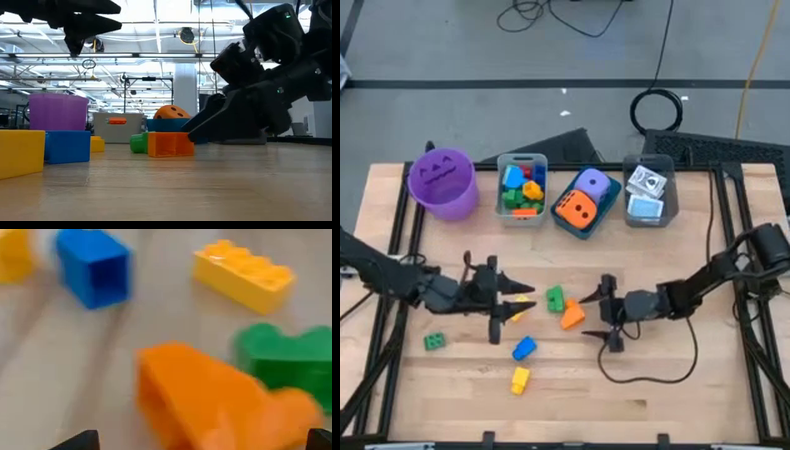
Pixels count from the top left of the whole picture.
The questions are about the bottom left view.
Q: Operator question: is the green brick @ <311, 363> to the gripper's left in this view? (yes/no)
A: no
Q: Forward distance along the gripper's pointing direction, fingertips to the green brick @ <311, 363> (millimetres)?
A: about 39 mm
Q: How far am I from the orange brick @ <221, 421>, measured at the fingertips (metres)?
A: about 0.010 m
